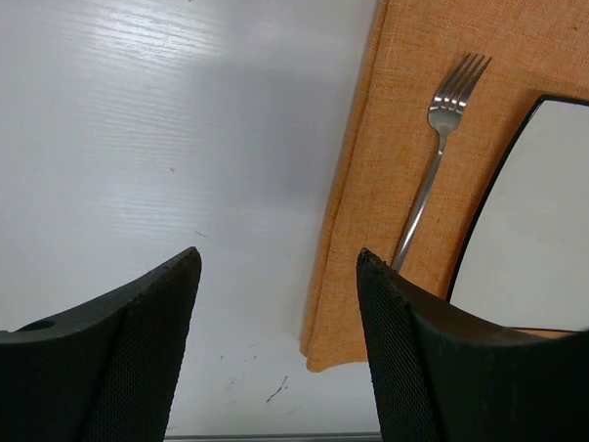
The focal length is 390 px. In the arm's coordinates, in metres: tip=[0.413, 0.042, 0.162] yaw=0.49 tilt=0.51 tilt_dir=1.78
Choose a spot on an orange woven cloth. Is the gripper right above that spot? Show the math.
Orange woven cloth: at (537, 22)
Where the gripper would land: (253, 157)
Gap right in the image: about 0.195 m
Gap up in the image: about 0.093 m
Image right, in the arm's axes = (cos(yaw), sin(yaw)) = (cos(0.49), sin(0.49)) = (0.882, 0.471)
Image up, in the arm's axes = (-sin(yaw), cos(yaw)) = (-0.471, 0.882)
Move = gap right * image right + gap up * image up = 0.195 * (0.882, 0.471) + 0.093 * (-0.471, 0.882) = (0.128, 0.174) m
Target = tip + move = (0.413, 0.042) + (0.128, 0.174) = (0.541, 0.216) m
Distance to move = sqrt(0.128^2 + 0.174^2) = 0.216 m
Lined up (within 0.02 m)? 0.216 >= 0.02, so no
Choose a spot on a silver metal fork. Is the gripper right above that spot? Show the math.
Silver metal fork: at (448, 105)
Where the gripper would land: (253, 157)
Gap right in the image: about 0.141 m
Gap up in the image: about 0.038 m
Image right, in the arm's axes = (cos(yaw), sin(yaw)) = (cos(0.49), sin(0.49)) = (0.882, 0.471)
Image up, in the arm's axes = (-sin(yaw), cos(yaw)) = (-0.471, 0.882)
Move = gap right * image right + gap up * image up = 0.141 * (0.882, 0.471) + 0.038 * (-0.471, 0.882) = (0.106, 0.100) m
Target = tip + move = (0.413, 0.042) + (0.106, 0.100) = (0.519, 0.142) m
Distance to move = sqrt(0.106^2 + 0.100^2) = 0.146 m
Lined up (within 0.02 m)? 0.146 >= 0.02, so no
